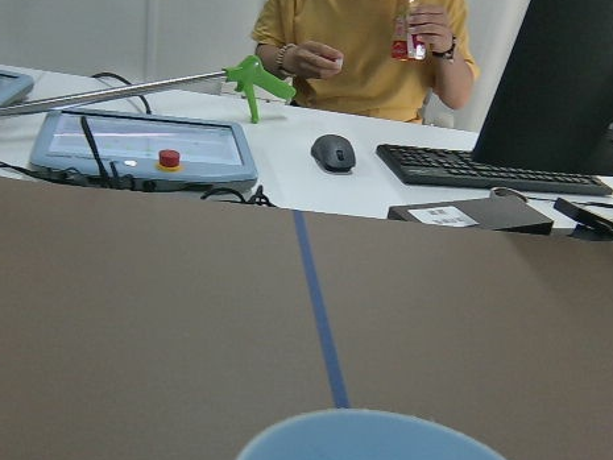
Along the viewing direction, how far away is the spot at (405, 351)?
Answer: 45 cm.
Depth comparison between the spot at (253, 306) and the spot at (604, 458): which is farther?
Answer: The spot at (253, 306).
Which is closer to where the photo was taken from, the spot at (143, 269) or the spot at (149, 45)?
Answer: The spot at (143, 269).
distance from camera to the spot at (46, 74)?
Answer: 116 cm.
